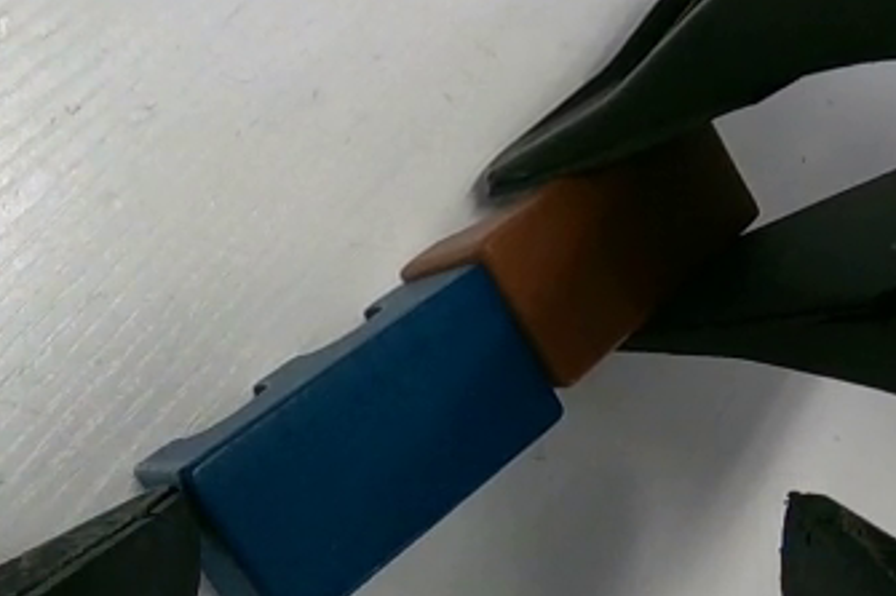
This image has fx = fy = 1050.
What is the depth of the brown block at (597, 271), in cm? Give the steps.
Real size: about 3.0 cm
Edges: (548, 185), (633, 333)
Size in pixels = sqrt((633 - 548)^2 + (333 - 185)^2) = 171 px
Distance = focal length * real size / size in pixels = 1050 * 3.0 / 171 = 18.4 cm
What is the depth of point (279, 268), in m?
0.183
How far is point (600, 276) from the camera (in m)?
0.184
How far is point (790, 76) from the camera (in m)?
0.137
